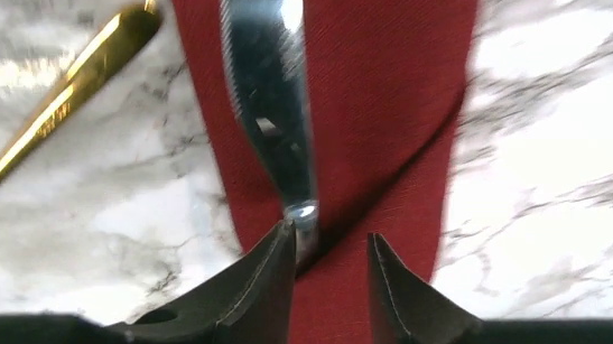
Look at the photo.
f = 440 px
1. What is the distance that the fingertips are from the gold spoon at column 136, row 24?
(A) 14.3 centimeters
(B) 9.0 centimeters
B
